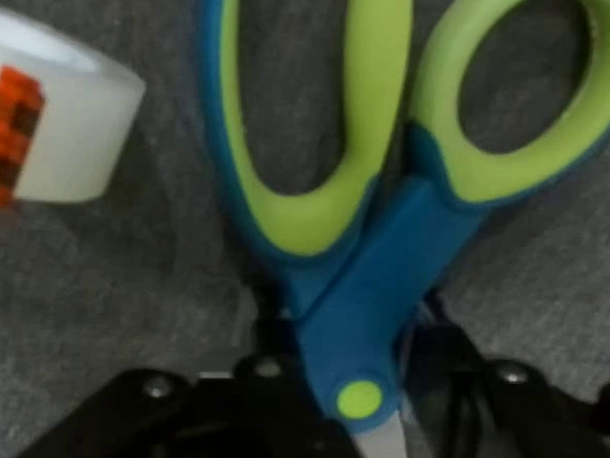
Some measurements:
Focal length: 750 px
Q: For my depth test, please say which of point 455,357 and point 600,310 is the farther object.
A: point 600,310
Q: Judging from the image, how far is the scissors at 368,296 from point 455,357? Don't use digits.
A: twenty-six millimetres
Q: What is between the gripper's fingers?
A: The scissors
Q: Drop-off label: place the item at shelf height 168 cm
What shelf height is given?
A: 168 cm
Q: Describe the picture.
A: A pair of blue and lime-green scissors lies on a dark grey surface between black gripper fingers, with a whitish roll with an orange and black marking at the upper left.
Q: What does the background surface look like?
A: It is dark grey with a fine, mottled texture.
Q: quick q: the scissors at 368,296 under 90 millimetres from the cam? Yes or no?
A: no
